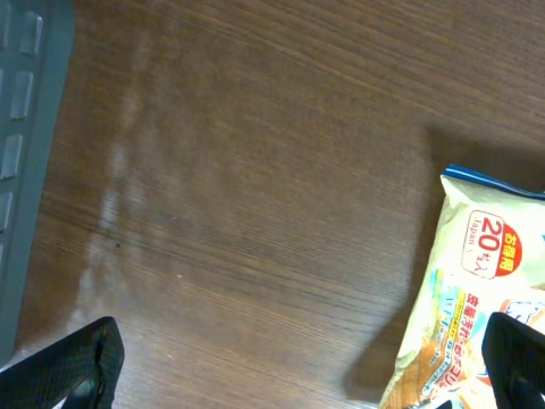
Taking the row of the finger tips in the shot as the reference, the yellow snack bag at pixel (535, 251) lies above it.
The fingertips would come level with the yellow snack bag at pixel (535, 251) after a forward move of 0.110 meters.
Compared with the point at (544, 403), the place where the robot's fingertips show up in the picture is higher.
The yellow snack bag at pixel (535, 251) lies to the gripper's right.
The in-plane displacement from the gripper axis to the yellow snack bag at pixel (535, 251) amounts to 0.135 meters to the right and 0.046 meters down.
